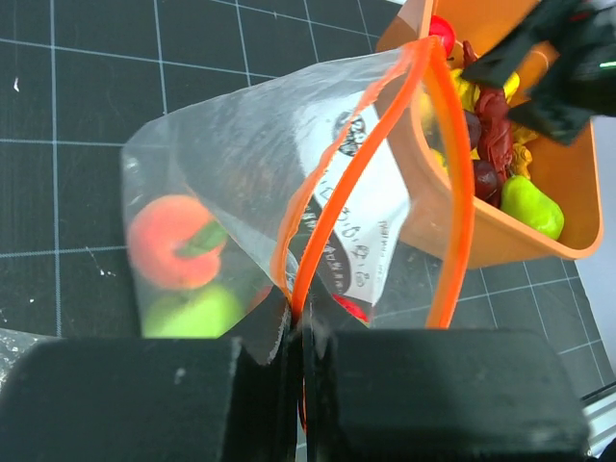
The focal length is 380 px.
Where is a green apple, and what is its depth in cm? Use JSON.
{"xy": [525, 202], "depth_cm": 43.4}
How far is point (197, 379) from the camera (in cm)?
3.3
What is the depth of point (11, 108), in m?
0.35
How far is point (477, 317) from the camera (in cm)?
52.8
